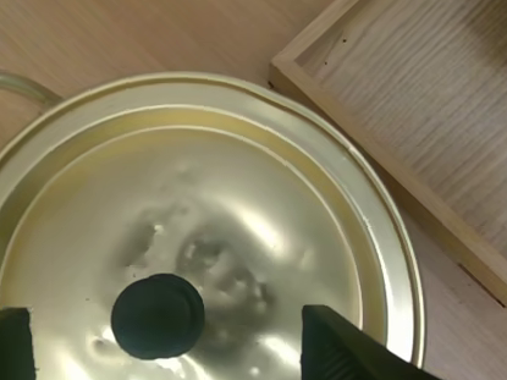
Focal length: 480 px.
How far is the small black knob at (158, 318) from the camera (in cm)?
13.9
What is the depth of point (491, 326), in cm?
22.4
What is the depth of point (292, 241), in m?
0.17
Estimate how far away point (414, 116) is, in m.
0.23
